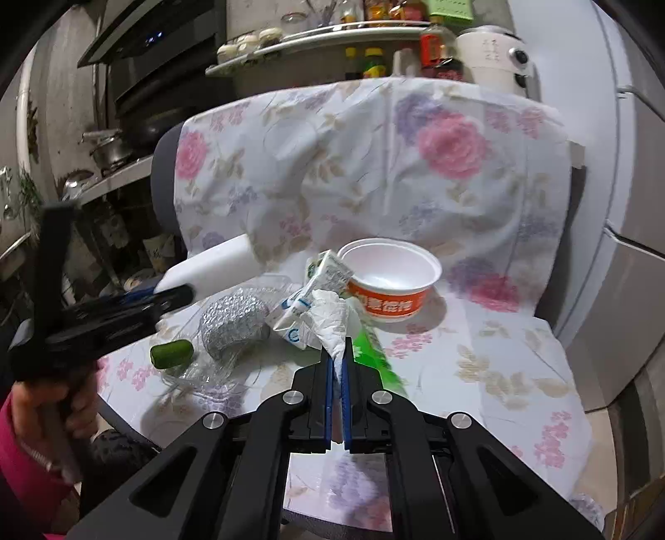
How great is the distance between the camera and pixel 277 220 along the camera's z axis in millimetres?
424

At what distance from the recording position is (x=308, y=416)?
0.073 m

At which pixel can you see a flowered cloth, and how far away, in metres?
[374,166], 0.354 metres

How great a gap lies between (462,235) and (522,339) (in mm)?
184

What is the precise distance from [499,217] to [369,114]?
0.827ft

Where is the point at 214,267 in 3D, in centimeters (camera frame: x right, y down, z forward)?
(-10.8, -1.4, 21.2)

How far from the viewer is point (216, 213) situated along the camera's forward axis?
45.2 centimetres

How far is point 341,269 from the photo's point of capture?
0.287m

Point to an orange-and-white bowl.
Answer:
(391, 283)

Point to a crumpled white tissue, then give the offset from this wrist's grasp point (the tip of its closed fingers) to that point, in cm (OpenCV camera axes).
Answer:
(326, 322), offset (-0.5, -1.9, -1.4)

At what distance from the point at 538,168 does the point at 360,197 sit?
0.295 m

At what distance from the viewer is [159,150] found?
0.454 metres

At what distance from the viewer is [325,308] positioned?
121 mm

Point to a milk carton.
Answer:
[316,291]

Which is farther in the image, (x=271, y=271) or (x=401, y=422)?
(x=271, y=271)

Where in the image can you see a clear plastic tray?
(195, 374)

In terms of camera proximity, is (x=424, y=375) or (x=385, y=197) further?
(x=385, y=197)

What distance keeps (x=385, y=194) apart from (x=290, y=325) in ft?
0.794

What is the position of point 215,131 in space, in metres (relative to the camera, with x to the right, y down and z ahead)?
(-0.235, -0.301, 0.401)

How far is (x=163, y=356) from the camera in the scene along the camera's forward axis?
0.844ft

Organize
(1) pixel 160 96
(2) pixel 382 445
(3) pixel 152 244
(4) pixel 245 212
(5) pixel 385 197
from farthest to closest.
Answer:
(3) pixel 152 244 > (1) pixel 160 96 > (4) pixel 245 212 > (5) pixel 385 197 > (2) pixel 382 445

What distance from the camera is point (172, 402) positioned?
0.237 meters
